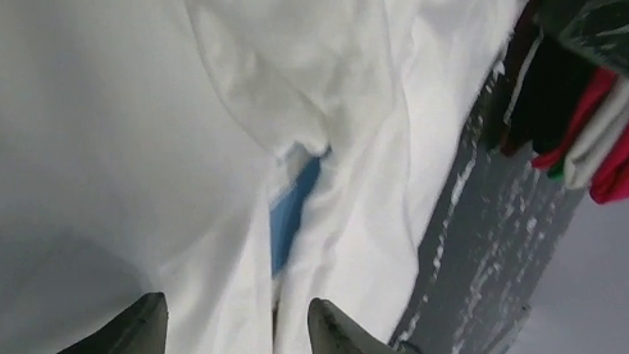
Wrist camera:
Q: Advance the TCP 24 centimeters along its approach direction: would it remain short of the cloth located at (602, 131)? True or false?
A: False.
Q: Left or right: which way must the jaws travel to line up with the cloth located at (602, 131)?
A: Right!
